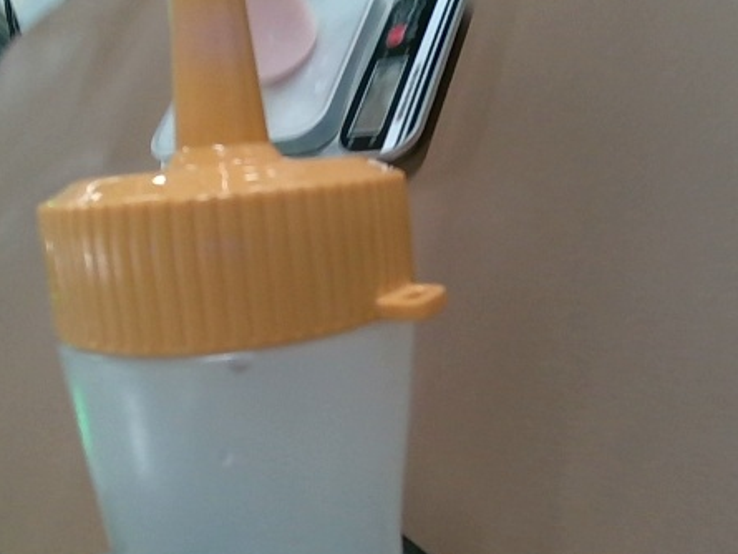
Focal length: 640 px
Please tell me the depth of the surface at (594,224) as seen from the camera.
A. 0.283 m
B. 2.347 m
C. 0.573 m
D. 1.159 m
A

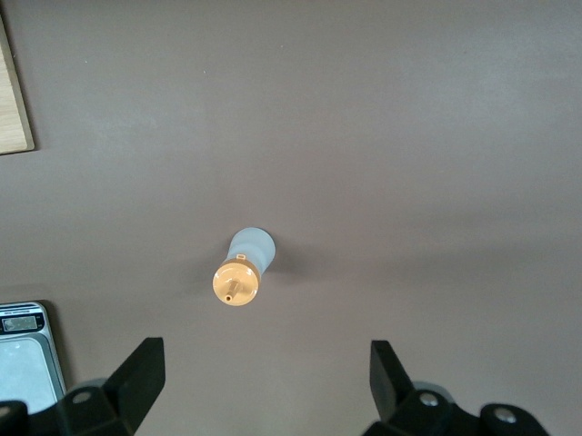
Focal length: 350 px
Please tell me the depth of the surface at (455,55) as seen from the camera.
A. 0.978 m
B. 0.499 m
B

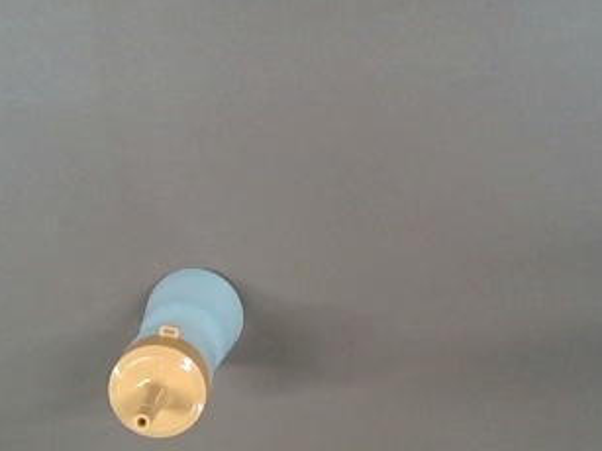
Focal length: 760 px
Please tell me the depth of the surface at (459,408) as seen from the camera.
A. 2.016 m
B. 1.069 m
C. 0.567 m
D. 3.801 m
C

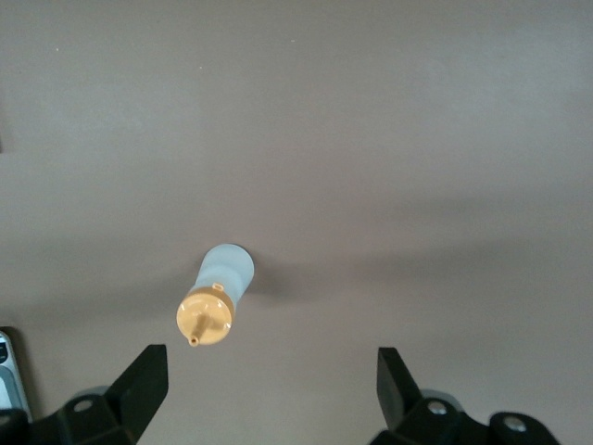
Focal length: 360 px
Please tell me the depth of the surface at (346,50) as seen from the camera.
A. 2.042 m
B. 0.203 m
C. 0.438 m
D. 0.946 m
C

